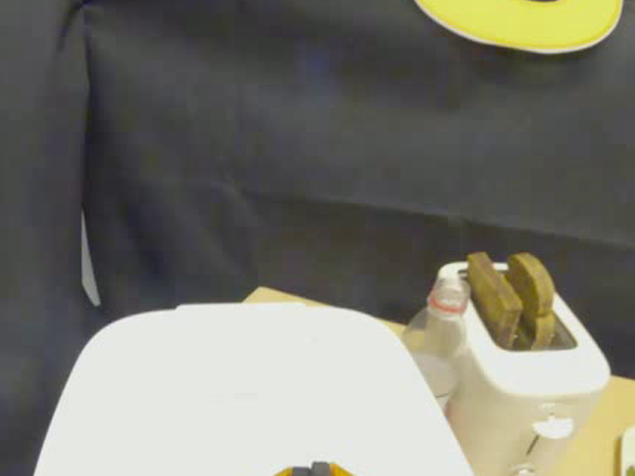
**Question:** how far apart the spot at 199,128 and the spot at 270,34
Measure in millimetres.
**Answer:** 206 millimetres

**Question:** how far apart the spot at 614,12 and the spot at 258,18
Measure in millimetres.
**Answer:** 507 millimetres

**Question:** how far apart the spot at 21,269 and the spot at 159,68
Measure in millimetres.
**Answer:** 454 millimetres

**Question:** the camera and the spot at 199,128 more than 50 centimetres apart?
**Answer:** yep

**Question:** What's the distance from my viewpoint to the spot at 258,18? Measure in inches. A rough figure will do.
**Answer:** Roughly 25 inches from the viewpoint.

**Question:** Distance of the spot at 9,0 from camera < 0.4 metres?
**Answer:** nope

